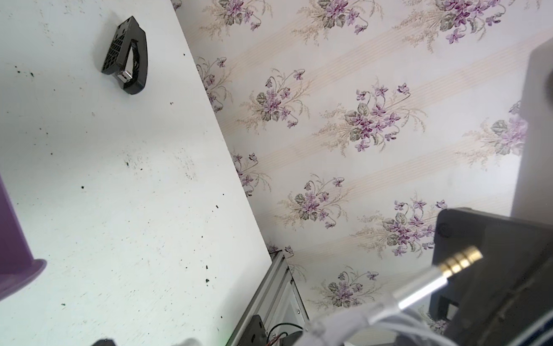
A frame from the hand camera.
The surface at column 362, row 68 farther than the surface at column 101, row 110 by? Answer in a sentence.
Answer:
The surface at column 362, row 68 is 0.266 m farther back.
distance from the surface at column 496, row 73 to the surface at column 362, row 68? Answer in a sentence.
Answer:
That's roughly 0.226 m.
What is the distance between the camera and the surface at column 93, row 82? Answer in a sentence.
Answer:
That's 0.331 m.
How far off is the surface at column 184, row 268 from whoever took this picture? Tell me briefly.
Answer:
0.373 m, roughly.
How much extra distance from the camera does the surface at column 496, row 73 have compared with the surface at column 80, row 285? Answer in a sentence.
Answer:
The surface at column 496, row 73 is farther by 0.302 m.
